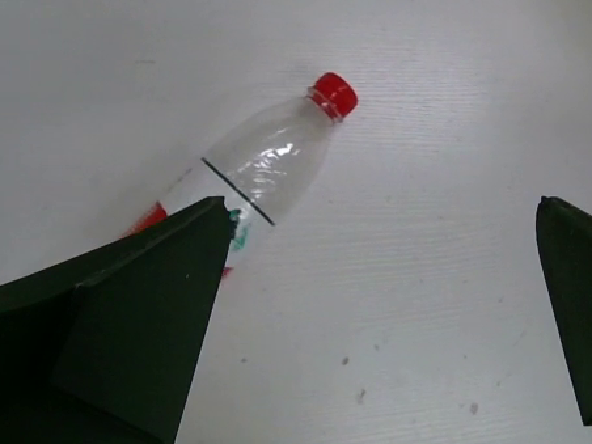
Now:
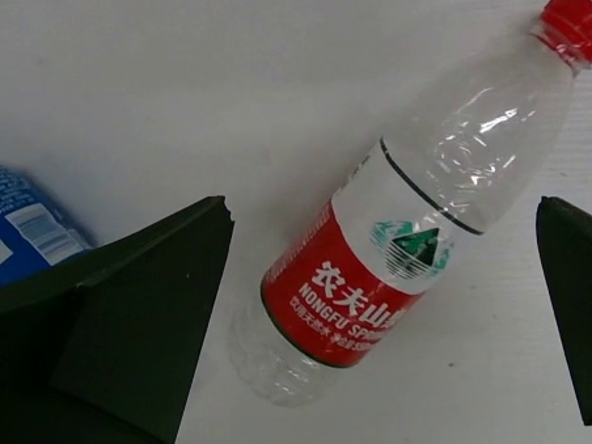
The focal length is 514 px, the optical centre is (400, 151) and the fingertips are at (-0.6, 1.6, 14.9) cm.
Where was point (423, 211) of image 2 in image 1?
[236, 200]
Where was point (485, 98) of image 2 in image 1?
[277, 134]
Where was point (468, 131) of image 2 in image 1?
[266, 153]
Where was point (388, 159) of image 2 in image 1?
[209, 166]
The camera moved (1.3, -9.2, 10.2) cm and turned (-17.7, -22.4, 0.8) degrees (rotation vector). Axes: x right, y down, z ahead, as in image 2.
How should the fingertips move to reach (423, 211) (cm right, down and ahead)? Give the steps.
In image 1: (236, 200)
Lens distortion: small
Corrected for the turn = (236, 200) rotated by (17.7, 22.4, -0.8) degrees = (442, 40)
Parallax in y = 40 − 211 = -171 px
Pixels from centre = 40 − 151 = -111 px
Depth = (focal length × move down − pixels from centre × move ahead) / parallax = (514 × (-9.2) − (-111) × 10.2) / (-171) = (-4728.8 − (-1132.2)) / (-171) = -3596.6 / (-171) = 21.0 cm
Right of the camera = (x − centre x) × depth / focal length = (423 − 400) × 21.0 / 514 = 0.9 cm
Down from the camera = (y − centre y) × depth / focal length = (211 − 151) × 21.0 / 514 = 2.5 cm
Offset = (right, down, depth) − fingertips = (0.9, 2.5, 21.0) − (-0.6, 1.6, 14.9) = (1.5, 0.9, 6.1) cm
Between the fingers? no
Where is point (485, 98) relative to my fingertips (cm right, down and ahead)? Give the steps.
In image 1: (277, 134)
Lens distortion: small
Corrected for the turn = (277, 134) rotated by (17.7, 22.4, -0.8) degrees = (480, -32)
Parallax in y = -32 − 98 = -130 px
Pixels from centre = -32 − 151 = -183 px
Depth = (focal length × move down − pixels from centre × move ahead) / parallax = (514 × (-9.2) − (-183) × 10.2) / (-130) = (-4728.8 − (-1866.6)) / (-130) = -2862.2 / (-130) = 22.0 cm
Right of the camera = (x − centre x) × depth / focal length = (485 − 400) × 22.0 / 514 = 3.6 cm
Down from the camera = (y − centre y) × depth / focal length = (98 − 151) × 22.0 / 514 = -2.3 cm
Offset = (right, down, depth) − fingertips = (3.6, -2.3, 22.0) − (-0.6, 1.6, 14.9) = (4.2, -3.9, 7.1) cm
Between the fingers? no
